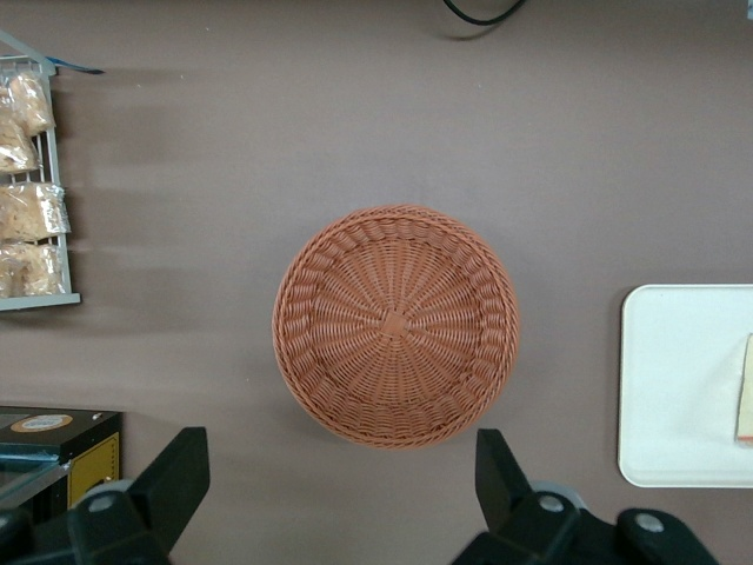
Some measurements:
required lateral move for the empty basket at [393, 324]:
right
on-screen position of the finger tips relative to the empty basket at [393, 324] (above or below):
below
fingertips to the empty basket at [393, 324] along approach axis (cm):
42
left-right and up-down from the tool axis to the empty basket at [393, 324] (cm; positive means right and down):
[3, 6]
